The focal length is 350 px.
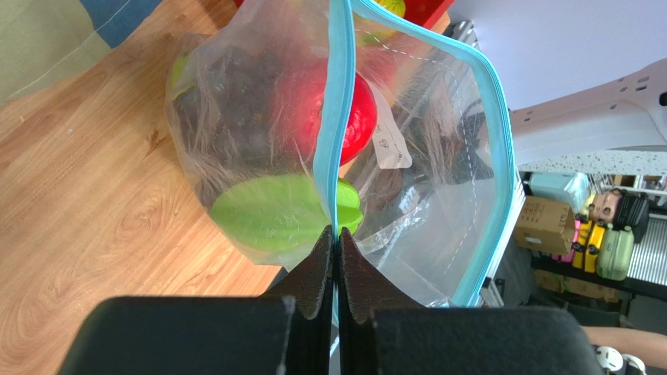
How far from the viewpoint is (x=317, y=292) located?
3.18 inches

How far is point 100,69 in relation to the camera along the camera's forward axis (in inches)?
10.76

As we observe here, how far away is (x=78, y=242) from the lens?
27.7 cm

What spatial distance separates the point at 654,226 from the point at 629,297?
0.756 metres

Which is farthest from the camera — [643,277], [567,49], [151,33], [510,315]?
[643,277]

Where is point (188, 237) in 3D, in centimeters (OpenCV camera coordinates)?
(-14.1, 4.9, 33.9)

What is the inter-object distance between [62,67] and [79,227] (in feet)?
0.407

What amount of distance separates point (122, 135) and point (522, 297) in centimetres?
425.2

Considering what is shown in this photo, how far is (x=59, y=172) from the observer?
0.865 ft

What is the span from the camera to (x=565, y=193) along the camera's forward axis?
9.921 ft

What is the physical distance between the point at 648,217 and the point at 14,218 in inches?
180.32

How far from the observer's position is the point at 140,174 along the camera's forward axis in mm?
303

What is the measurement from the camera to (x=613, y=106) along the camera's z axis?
30.9cm

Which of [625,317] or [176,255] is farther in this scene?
[625,317]

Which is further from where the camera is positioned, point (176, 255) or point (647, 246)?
point (647, 246)

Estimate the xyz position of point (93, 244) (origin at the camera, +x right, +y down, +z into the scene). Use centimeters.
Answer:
(-19.6, 4.6, 28.5)

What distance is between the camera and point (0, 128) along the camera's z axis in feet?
0.784
